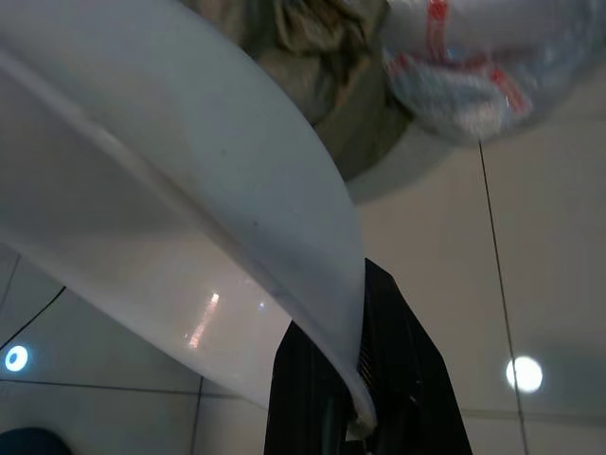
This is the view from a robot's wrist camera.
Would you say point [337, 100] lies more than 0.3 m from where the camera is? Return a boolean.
true
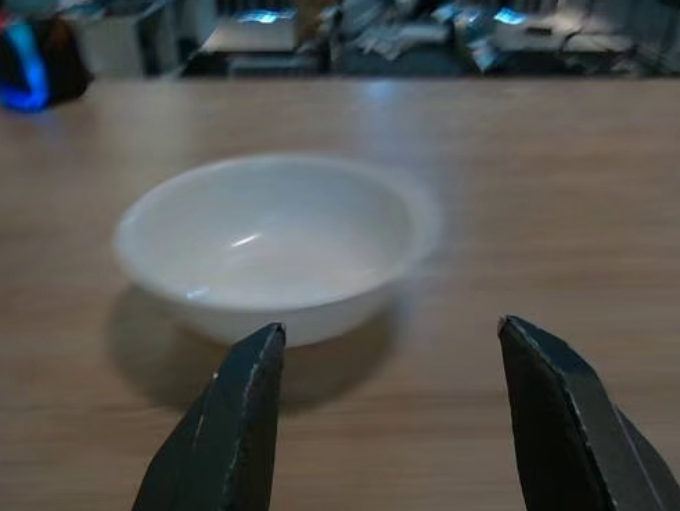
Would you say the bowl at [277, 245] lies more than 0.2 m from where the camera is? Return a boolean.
true
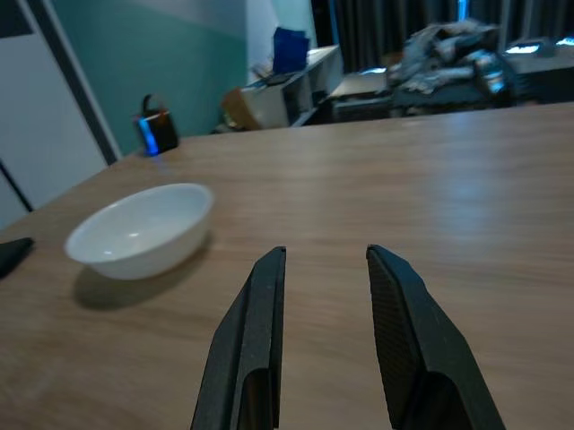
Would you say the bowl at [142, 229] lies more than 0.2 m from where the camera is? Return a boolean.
true
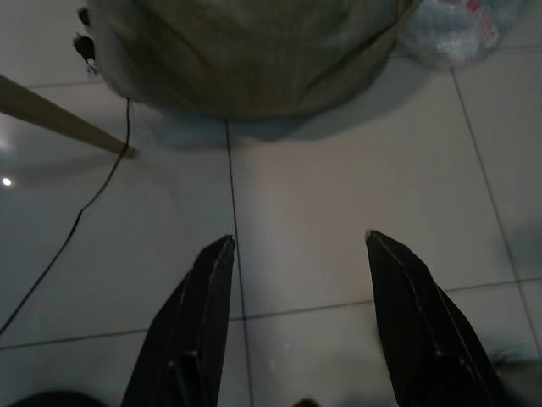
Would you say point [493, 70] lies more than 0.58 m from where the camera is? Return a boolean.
true
